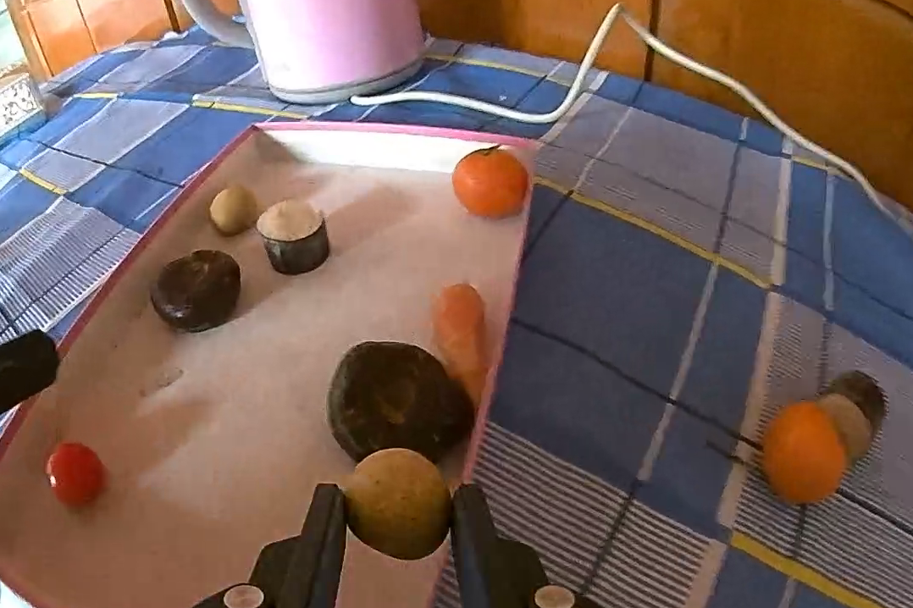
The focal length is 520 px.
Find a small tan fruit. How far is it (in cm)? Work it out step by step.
Pixel: (396, 493)
Edges: (397, 449), (397, 557)
Apparent size = 557 - 449 = 108 px
Real size: about 2.5 cm
Depth = focal length * real size / apparent size = 520 * 2.5 / 108 = 12.0 cm
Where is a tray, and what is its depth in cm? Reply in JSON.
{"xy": [207, 432], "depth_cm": 20.3}
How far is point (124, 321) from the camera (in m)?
0.240
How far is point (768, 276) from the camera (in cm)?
23.8
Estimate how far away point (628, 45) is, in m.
0.379
